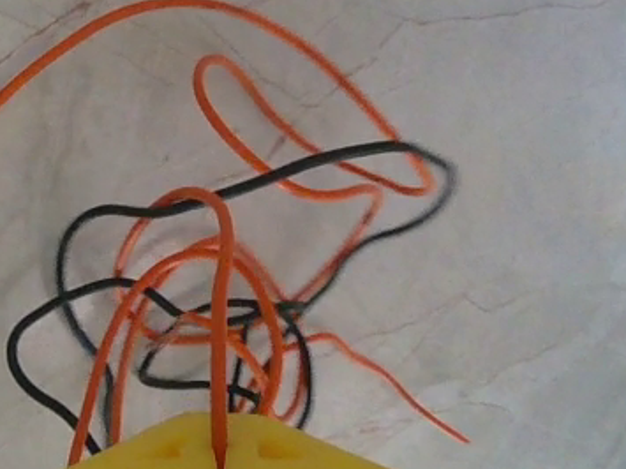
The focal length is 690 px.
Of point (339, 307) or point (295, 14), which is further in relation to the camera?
point (339, 307)

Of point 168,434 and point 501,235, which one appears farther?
point 501,235

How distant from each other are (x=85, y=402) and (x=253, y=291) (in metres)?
0.045

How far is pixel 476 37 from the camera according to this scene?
18.7cm

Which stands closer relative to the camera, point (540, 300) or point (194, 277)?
point (194, 277)

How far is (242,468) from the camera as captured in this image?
7.5cm

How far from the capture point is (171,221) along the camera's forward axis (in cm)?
13.9

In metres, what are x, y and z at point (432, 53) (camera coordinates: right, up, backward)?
(0.030, 0.046, -0.178)

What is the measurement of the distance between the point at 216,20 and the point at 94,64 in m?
0.027

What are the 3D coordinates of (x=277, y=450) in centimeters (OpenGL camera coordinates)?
(-0.4, -2.5, -8.2)

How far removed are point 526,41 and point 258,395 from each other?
12.4 centimetres

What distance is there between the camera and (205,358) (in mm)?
154

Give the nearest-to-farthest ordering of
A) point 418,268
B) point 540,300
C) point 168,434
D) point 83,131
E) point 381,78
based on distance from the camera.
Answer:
1. point 168,434
2. point 83,131
3. point 381,78
4. point 418,268
5. point 540,300

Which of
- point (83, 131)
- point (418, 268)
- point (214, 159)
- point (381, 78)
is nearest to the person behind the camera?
point (83, 131)

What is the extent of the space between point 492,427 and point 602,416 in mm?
78

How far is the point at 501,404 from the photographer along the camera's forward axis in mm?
244

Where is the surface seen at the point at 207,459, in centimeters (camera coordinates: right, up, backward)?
(-1.2, -2.5, -7.7)

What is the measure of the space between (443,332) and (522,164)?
2.18 inches

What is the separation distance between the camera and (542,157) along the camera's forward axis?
0.222 metres

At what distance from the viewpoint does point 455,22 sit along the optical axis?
18.1 centimetres

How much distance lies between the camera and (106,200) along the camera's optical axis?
12.9 centimetres

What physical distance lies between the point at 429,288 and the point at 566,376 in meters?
0.096

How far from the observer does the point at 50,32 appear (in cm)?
11.3
